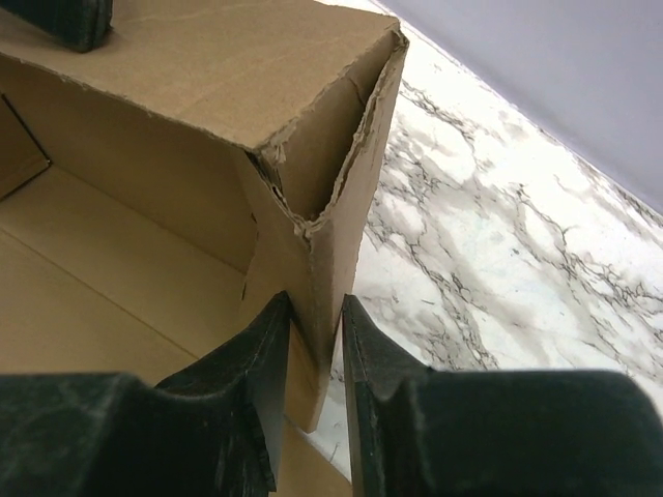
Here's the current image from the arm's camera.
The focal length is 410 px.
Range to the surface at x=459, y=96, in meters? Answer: 0.411 m
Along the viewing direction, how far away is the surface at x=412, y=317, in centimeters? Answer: 27.5 cm
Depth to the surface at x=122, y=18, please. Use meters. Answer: 0.097 m
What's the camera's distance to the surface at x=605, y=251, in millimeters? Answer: 324 mm
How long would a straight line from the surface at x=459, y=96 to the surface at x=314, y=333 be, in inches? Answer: 14.1 in
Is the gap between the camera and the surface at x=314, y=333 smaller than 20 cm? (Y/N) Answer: Y
